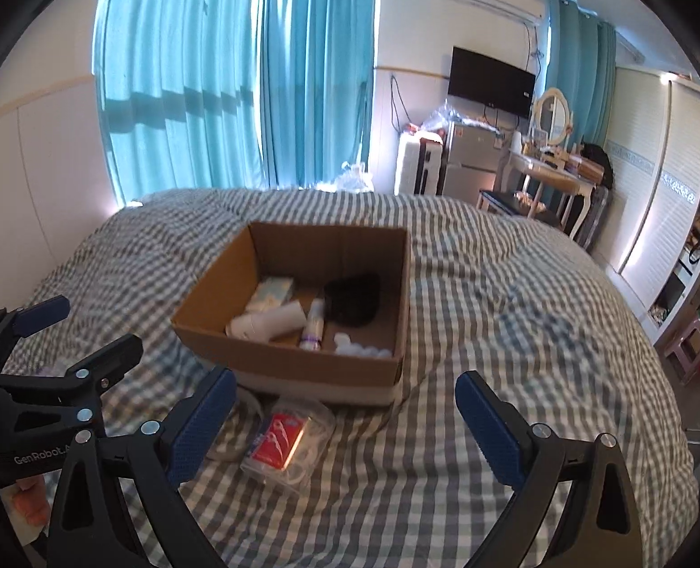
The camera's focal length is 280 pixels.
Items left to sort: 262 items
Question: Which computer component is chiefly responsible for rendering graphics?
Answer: The graphics processing unit

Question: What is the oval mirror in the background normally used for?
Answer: Viewing one's reflection

Question: From the camera's viewpoint, is the red label at (287, 440) closer in than the surface at (333, 395)?
Answer: yes

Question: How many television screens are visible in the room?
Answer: There is one television screen visible.

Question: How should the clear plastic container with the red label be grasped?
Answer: It should be grasped gently by its sides so that the thin plastic is not crushed.

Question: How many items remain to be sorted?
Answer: 262 items

